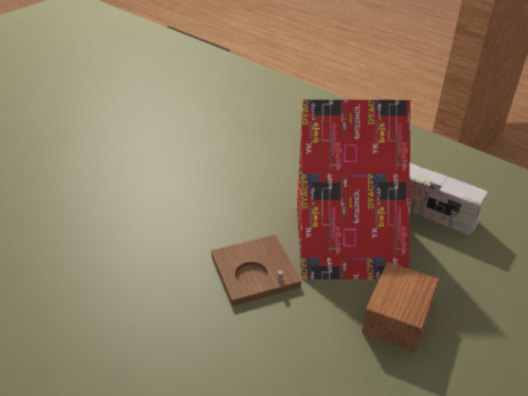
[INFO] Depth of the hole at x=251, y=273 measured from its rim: 0.005 m
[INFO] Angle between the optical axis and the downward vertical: 51 degrees
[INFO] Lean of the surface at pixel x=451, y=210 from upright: 0 degrees
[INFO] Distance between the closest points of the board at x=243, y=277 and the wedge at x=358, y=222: 0.004 m
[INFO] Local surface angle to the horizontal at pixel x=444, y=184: 0 degrees
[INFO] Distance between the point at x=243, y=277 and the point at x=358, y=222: 0.117 m
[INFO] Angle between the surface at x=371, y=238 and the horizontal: 52 degrees
